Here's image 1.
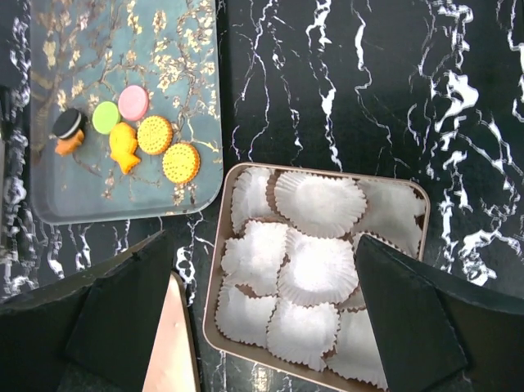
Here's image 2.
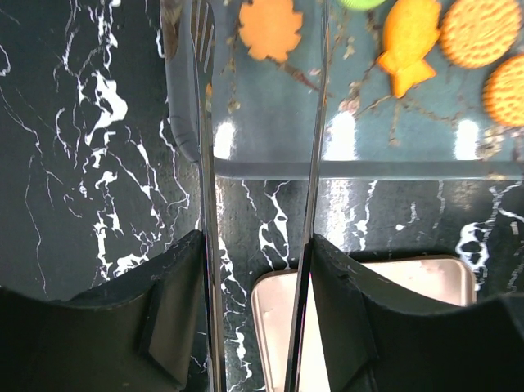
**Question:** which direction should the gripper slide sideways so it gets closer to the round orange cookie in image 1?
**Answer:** left

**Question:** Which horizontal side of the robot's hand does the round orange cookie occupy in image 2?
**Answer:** right

